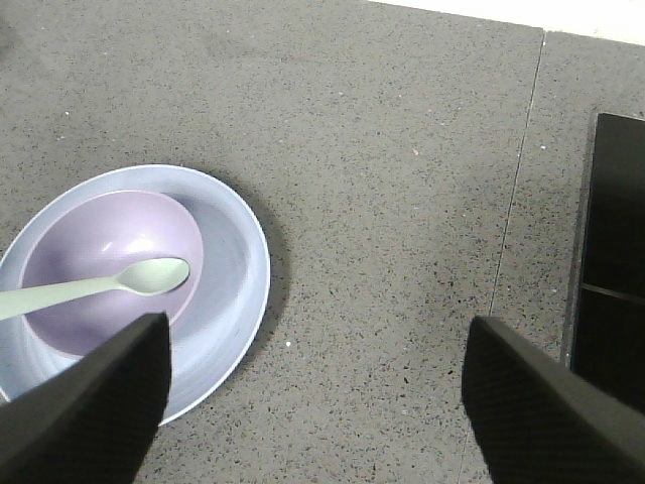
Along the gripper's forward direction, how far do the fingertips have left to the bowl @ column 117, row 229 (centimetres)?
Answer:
~29.8 centimetres.
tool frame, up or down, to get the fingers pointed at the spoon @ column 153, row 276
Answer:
Down.
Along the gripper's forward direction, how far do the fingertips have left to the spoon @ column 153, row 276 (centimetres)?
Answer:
~26.3 centimetres.
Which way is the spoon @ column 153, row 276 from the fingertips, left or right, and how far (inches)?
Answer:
Left 5.3 inches.
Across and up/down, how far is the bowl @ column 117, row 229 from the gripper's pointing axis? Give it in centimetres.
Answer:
Left 17.2 centimetres; down 8.5 centimetres.
